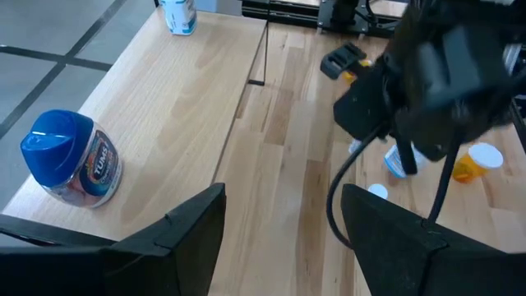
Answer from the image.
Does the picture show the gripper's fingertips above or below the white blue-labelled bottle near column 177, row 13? below
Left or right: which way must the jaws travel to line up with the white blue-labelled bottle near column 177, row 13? left
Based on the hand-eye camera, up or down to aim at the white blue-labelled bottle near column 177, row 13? up
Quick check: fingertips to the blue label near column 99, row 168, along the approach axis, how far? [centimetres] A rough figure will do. 12
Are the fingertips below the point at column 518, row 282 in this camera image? no
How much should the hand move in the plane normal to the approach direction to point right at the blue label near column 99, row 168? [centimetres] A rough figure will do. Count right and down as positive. (-16, 4)
